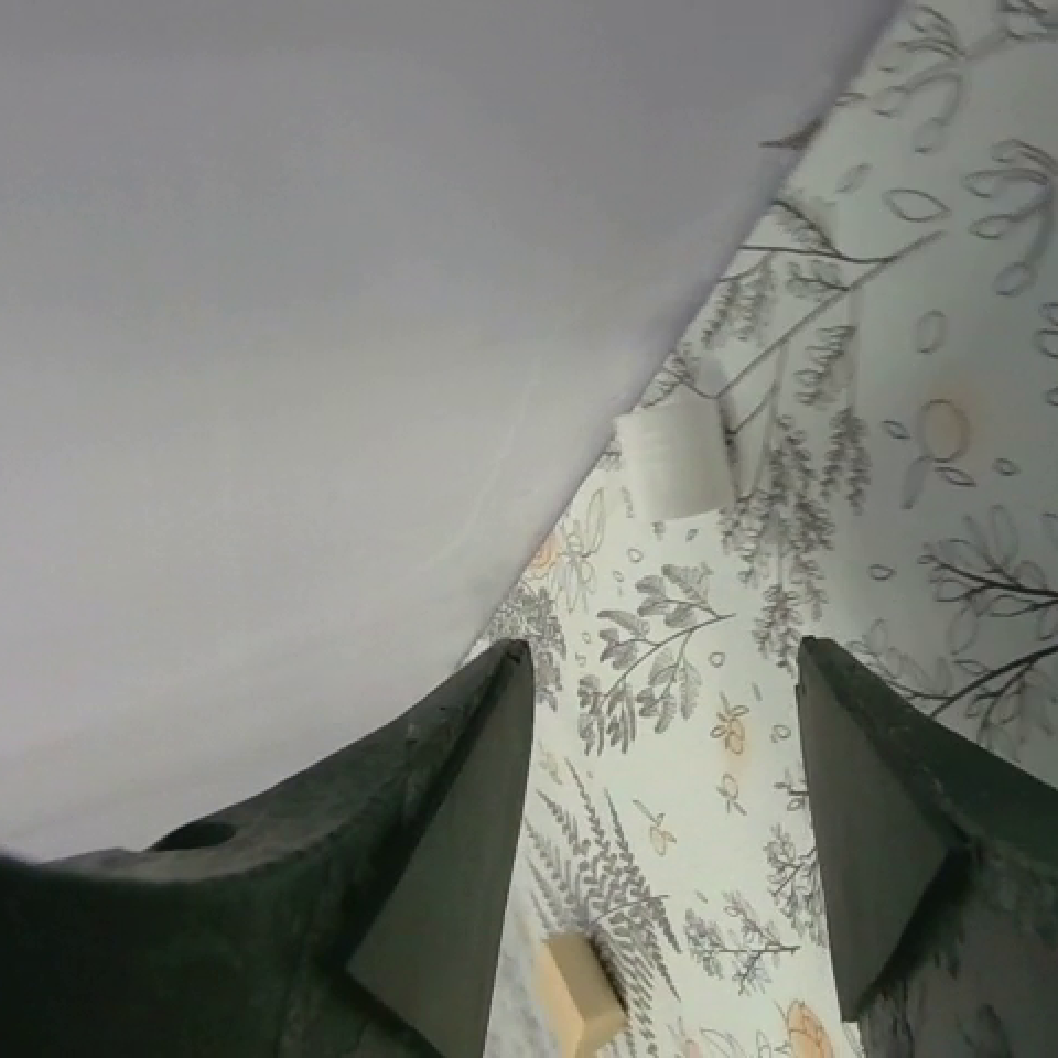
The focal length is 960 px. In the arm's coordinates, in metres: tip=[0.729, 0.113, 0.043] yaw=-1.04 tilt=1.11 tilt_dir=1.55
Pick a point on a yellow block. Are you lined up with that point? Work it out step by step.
Yellow block: pixel (571, 979)
Spot straight below the gripper: (834, 607)
Offset right in the picture ≈ -0.100 m
Offset up in the picture ≈ -0.172 m
Picture right, in the arm's axes = (cos(yaw), sin(yaw)) = (cos(-1.04), sin(-1.04)) = (0.506, -0.862)
Picture up, in the arm's axes = (-sin(yaw), cos(yaw)) = (0.862, 0.506)
Move = offset right × picture right + offset up × picture up = -0.100 × (0.506, -0.862) + (-0.172) × (0.862, 0.506) = (-0.199, -0.001) m
Goal = tip + move = (0.729, 0.113) + (-0.199, -0.001) = (0.530, 0.112) m
Distance to move = √((-0.199)² + (-0.001)²) = 0.199 m
Lined up (within 0.02 m)? 0.199 ≥ 0.02, so no
